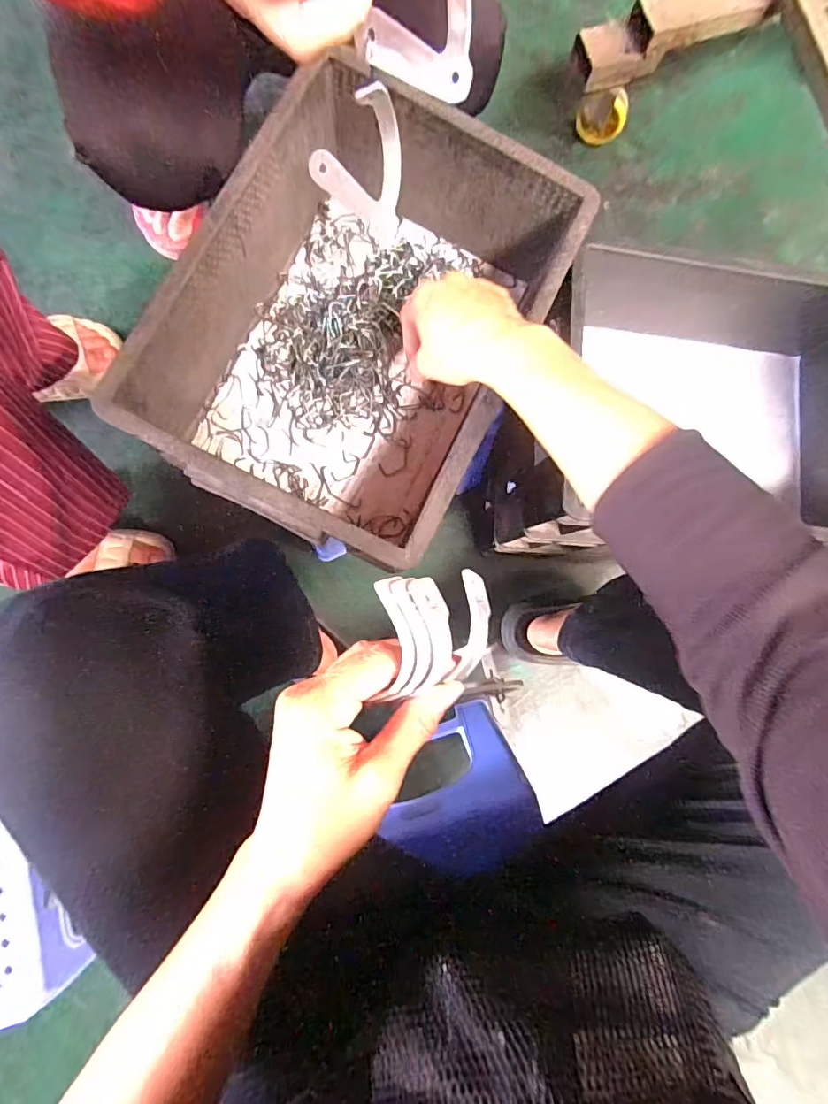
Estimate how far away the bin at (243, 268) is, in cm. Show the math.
Opposite edges: (451, 107), (242, 506)
Real size ≈ 37.8 cm
Apparent size = √((451 − 242)² + (506 − 107)²) = 450 px
Focal length ≈ 500 px
Depth = focal length × real size / apparent size = 500 × 37.8 / 450 = 42.0 cm
